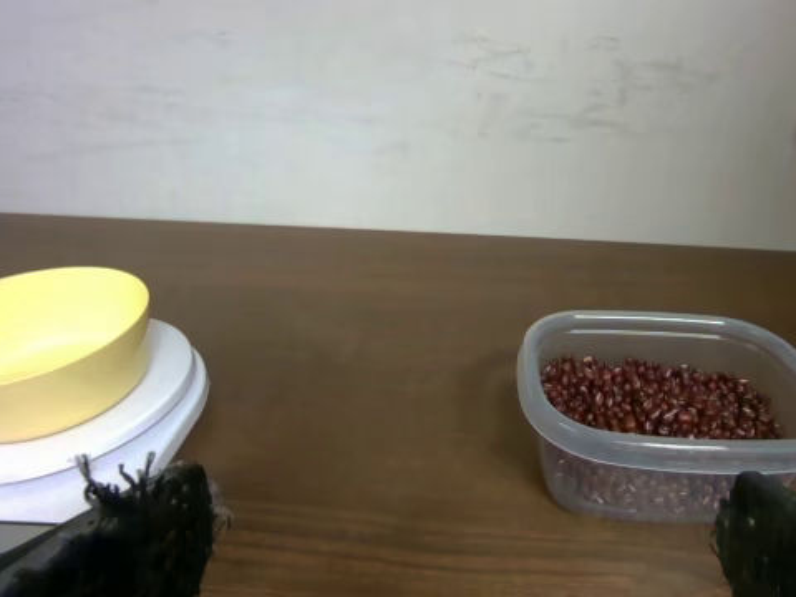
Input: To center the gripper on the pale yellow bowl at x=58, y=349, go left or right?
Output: Left.
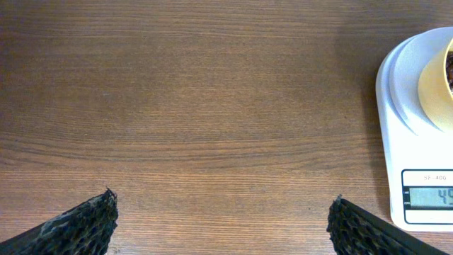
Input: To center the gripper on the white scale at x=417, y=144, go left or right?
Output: Right.
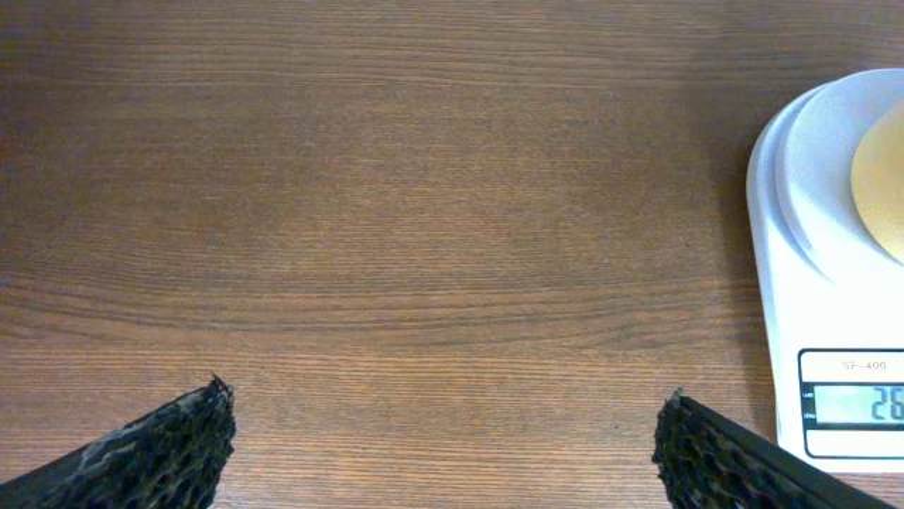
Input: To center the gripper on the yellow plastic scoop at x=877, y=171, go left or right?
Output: Right.
